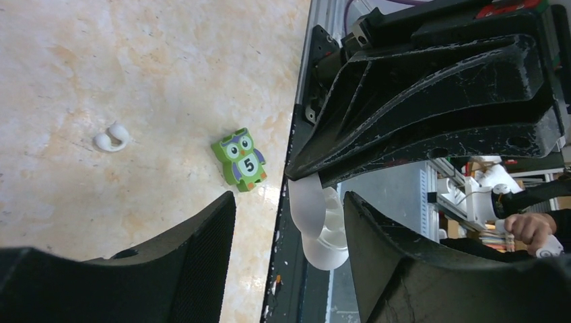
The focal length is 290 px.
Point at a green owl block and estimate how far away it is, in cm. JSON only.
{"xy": [240, 158], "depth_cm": 35.0}
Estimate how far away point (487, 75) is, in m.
0.106
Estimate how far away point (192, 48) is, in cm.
34.9
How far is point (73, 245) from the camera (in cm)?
23.8
